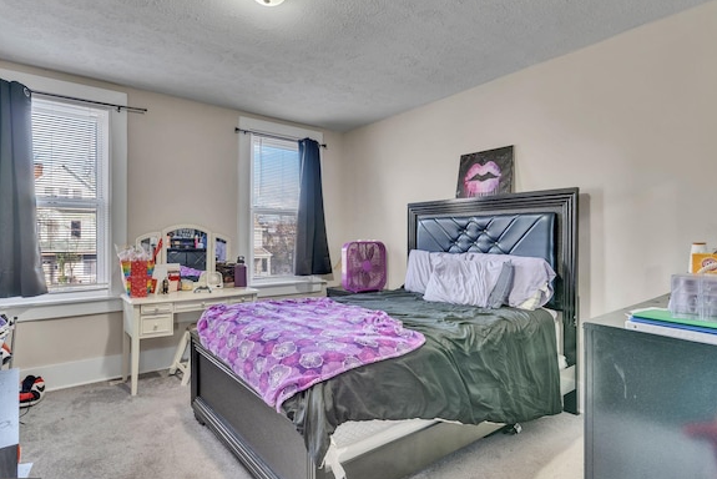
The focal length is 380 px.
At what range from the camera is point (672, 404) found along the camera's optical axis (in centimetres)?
117

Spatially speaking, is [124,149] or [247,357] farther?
[124,149]

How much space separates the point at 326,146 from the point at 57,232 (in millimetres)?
2856

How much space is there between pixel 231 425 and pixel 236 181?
2580 millimetres

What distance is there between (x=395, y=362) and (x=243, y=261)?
2.71 meters

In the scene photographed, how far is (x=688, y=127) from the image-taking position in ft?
7.62

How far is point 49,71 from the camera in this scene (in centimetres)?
307

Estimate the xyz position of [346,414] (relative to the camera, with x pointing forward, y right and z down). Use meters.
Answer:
(1.47, -0.05, 0.67)

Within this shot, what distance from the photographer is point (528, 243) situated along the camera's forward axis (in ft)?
9.69

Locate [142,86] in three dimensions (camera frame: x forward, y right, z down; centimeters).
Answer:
(340, -192, -136)

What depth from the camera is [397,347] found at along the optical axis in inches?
69.7

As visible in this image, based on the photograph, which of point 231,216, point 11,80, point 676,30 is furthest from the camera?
point 231,216

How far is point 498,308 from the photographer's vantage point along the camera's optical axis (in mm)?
2654

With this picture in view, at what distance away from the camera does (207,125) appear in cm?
386

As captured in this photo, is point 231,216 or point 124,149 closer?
point 124,149

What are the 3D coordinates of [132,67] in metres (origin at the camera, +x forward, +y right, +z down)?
(3.02, -1.79, -1.36)

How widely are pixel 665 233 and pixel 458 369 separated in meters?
1.66

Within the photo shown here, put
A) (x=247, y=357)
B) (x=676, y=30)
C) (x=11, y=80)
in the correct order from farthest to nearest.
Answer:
1. (x=11, y=80)
2. (x=676, y=30)
3. (x=247, y=357)

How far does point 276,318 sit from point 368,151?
285 cm

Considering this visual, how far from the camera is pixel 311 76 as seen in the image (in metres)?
3.22

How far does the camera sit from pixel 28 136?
9.55 ft

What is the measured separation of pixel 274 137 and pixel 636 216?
11.3ft

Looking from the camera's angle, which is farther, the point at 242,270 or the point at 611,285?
the point at 242,270
